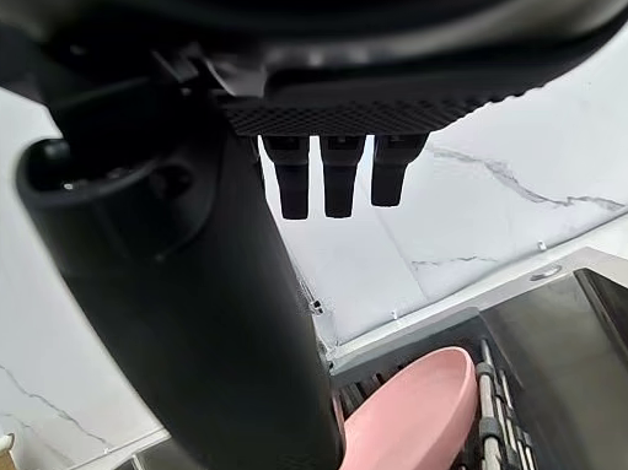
(1) Of the two, point (x=267, y=214) and the pink plate located at (x=396, y=436), which is closest to the camera?
Solution: Point (x=267, y=214).
(2) Quick check: how far is point (x=438, y=401) from the pink plate located at (x=396, y=436)? Report lengths in m.
Solution: About 0.051 metres.
(3) Not the pixel distance, the real one: how far is point (x=69, y=396) from point (x=583, y=127)? Report lengths in m.
Solution: About 1.104 metres.
(4) Hey, which is nearer the camera, point (x=438, y=401) or point (x=69, y=396)?
Solution: Point (x=438, y=401).
